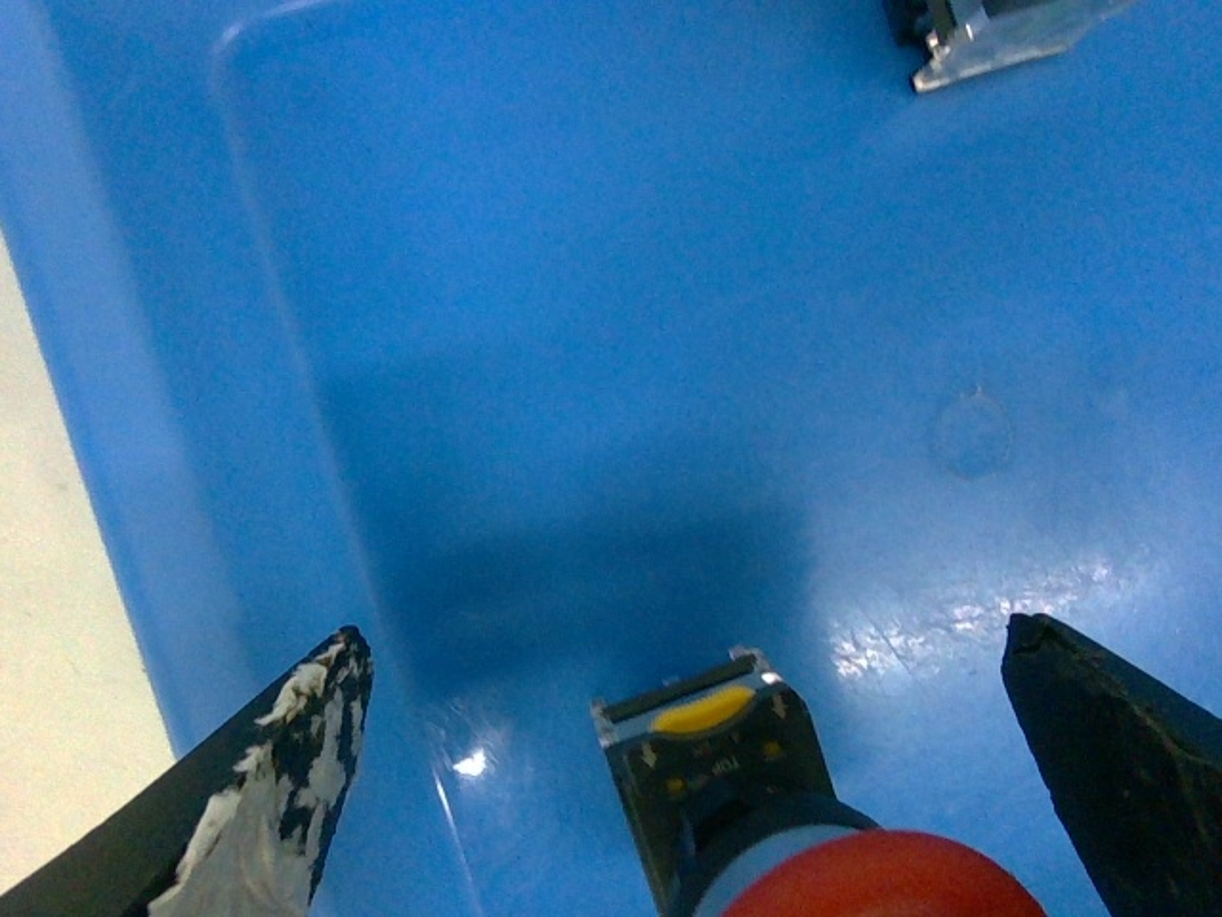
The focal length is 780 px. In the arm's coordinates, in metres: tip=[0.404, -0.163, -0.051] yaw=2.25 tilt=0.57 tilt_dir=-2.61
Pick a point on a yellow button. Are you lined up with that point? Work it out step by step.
Yellow button: pixel (711, 711)
Where the gripper would land: (657, 609)
Offset right in the picture ≈ 0.004 m
Offset up in the picture ≈ -0.010 m
Picture right, in the arm's axes = (cos(yaw), sin(yaw)) = (cos(2.25), sin(2.25)) = (-0.628, 0.778)
Picture up, in the arm's axes = (-sin(yaw), cos(yaw)) = (-0.778, -0.628)
Move = offset right × picture right + offset up × picture up = 0.004 × (-0.628, 0.778) + (-0.010) × (-0.778, -0.628) = (0.005, 0.009) m
Goal = tip + move = (0.404, -0.163) + (0.005, 0.009) = (0.409, -0.154) m
Distance to move = √(0.005² + 0.009²) = 0.010 m
Lined up (within 0.02 m)? 0.010 < 0.02, so yes
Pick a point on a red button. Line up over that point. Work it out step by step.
Red button: pixel (871, 874)
Where the gripper would land: (657, 609)
Offset right in the picture ≈ 0.011 m
Offset up in the picture ≈ -0.014 m
Picture right, in the arm's axes = (cos(yaw), sin(yaw)) = (cos(2.25), sin(2.25)) = (-0.628, 0.778)
Picture up, in the arm's axes = (-sin(yaw), cos(yaw)) = (-0.778, -0.628)
Move = offset right × picture right + offset up × picture up = 0.011 × (-0.628, 0.778) + (-0.014) × (-0.778, -0.628) = (0.004, 0.017) m
Goal = tip + move = (0.404, -0.163) + (0.004, 0.017) = (0.408, -0.146) m
Distance to move = √(0.004² + 0.017²) = 0.017 m
Already lined up (within 0.02 m)? 0.017 < 0.02, so yes
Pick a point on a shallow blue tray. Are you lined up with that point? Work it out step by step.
Shallow blue tray: pixel (579, 348)
Where the gripper would land: (657, 609)
Offset right in the picture ≈ -0.012 m
Offset up in the picture ≈ 0.047 m
Picture right, in the arm's axes = (cos(yaw), sin(yaw)) = (cos(2.25), sin(2.25)) = (-0.628, 0.778)
Picture up, in the arm's axes = (-sin(yaw), cos(yaw)) = (-0.778, -0.628)
Move = offset right × picture right + offset up × picture up = -0.012 × (-0.628, 0.778) + 0.047 × (-0.778, -0.628) = (-0.029, -0.039) m
Goal = tip + move = (0.404, -0.163) + (-0.029, -0.039) = (0.375, -0.202) m
Distance to move = √((-0.029)² + (-0.039)²) = 0.049 m
Lined up (within 0.02 m)? 0.049 ≥ 0.02, so no
